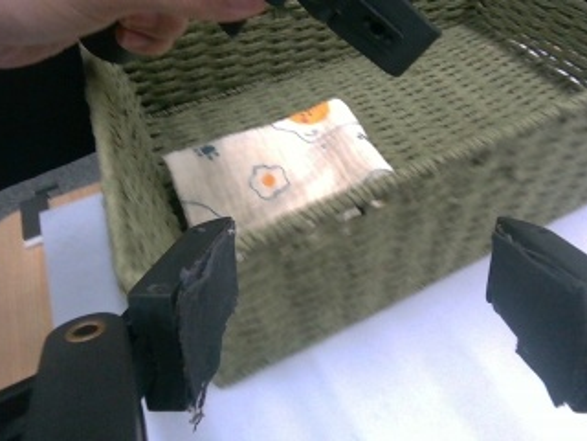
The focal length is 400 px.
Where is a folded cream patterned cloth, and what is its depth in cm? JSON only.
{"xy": [281, 168], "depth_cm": 28.6}
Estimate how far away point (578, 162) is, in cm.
21.7
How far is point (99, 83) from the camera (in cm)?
19.4
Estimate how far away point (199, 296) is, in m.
0.07
